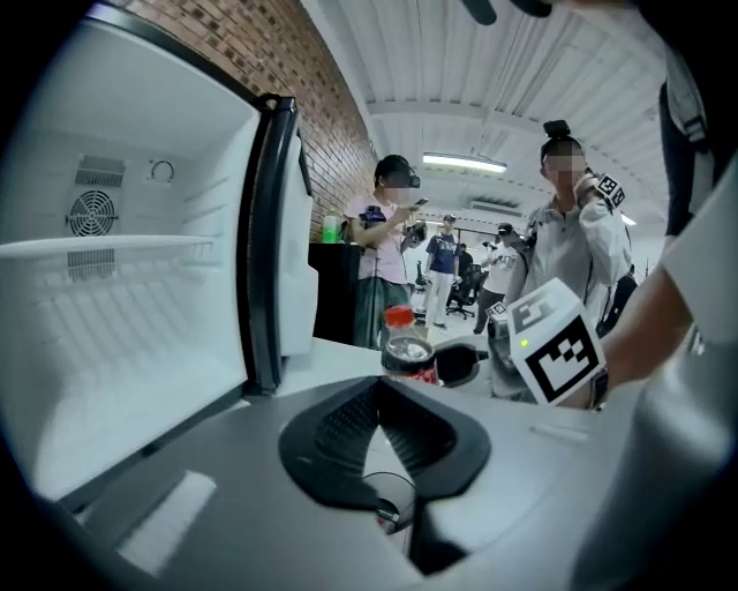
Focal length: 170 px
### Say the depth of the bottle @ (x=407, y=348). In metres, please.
0.16

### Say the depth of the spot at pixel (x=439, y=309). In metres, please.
2.73

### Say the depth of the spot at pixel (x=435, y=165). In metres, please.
2.83

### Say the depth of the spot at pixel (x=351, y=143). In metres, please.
1.26

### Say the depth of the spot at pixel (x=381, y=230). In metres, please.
0.93

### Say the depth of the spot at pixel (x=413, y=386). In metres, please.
0.09

